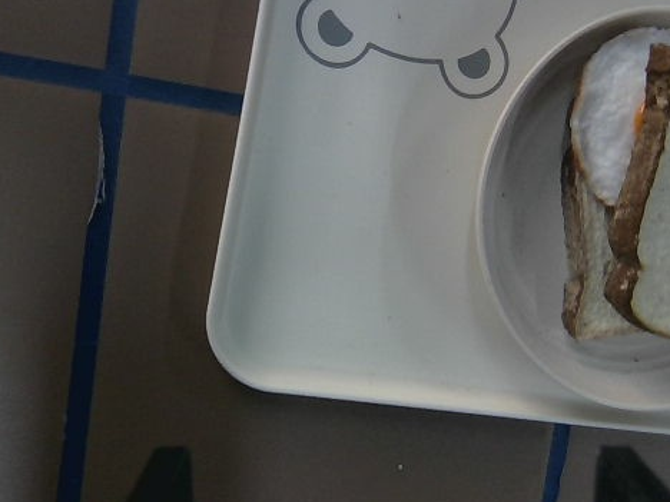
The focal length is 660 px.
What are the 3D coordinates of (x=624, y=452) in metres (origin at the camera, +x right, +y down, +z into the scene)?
(0.062, 0.043, 0.143)

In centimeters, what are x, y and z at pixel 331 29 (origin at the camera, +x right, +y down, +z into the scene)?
(-0.2, -10.1, 29.8)

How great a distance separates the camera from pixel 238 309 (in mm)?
306

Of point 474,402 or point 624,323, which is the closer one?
point 624,323

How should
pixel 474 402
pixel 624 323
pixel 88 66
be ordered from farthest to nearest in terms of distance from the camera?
1. pixel 474 402
2. pixel 624 323
3. pixel 88 66

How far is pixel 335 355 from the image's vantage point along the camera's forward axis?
319mm

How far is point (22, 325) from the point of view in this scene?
299 millimetres

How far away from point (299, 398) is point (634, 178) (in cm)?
18.6

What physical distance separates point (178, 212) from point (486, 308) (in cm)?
15.7

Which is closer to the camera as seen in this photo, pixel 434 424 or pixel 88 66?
pixel 88 66

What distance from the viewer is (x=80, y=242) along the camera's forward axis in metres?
0.298

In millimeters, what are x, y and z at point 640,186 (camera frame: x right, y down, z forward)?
(133, -28, 287)

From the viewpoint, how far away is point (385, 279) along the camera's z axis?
1.048 feet

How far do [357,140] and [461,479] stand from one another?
7.29 inches

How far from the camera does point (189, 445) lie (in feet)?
1.053

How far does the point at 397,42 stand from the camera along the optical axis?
1.000 ft

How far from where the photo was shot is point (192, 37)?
29.4 cm

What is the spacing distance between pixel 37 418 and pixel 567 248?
0.862ft

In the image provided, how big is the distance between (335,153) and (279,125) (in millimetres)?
29

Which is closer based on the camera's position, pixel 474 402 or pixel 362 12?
pixel 362 12

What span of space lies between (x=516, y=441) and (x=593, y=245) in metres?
0.116

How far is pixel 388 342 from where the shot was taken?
1.061 ft

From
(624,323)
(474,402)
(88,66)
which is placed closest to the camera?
(88,66)
